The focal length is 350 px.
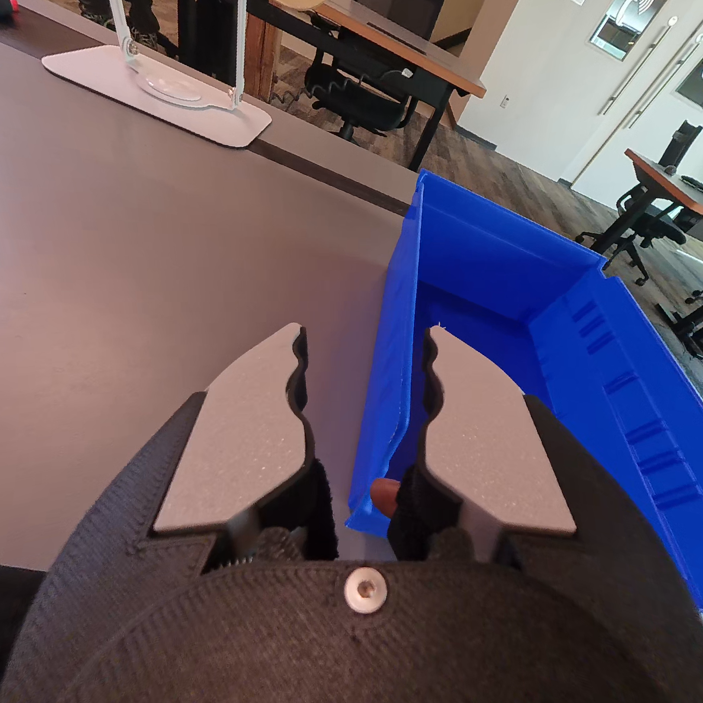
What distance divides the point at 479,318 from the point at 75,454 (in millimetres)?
356

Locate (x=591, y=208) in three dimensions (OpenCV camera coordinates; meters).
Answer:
(2.852, -1.698, 3.993)

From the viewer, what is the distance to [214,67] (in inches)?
69.53

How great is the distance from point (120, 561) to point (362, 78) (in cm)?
176.9

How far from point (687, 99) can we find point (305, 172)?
5321 millimetres

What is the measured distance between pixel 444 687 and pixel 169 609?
0.04 meters

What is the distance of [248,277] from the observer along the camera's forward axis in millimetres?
298

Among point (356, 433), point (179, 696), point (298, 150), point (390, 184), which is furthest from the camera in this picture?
point (390, 184)

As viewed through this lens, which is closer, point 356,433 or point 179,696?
point 179,696

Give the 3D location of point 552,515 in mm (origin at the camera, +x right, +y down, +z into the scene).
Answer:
(37, 30, 63)

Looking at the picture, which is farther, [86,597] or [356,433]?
[356,433]

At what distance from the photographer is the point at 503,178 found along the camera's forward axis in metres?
3.47

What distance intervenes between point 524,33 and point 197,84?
443.8 centimetres

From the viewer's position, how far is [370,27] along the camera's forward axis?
4.197 ft

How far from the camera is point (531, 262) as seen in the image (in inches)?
14.04

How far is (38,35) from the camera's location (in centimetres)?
44.2

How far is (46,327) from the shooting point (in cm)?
21.3

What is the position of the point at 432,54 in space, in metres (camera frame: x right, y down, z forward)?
(0.355, -1.284, 1.481)

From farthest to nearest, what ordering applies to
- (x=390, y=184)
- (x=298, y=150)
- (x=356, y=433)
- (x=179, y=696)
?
(x=390, y=184)
(x=298, y=150)
(x=356, y=433)
(x=179, y=696)

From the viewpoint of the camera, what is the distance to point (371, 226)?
1.416 feet

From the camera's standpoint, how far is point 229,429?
0.08 metres

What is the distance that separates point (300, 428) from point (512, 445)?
4.8 cm

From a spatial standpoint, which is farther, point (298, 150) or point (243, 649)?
point (298, 150)
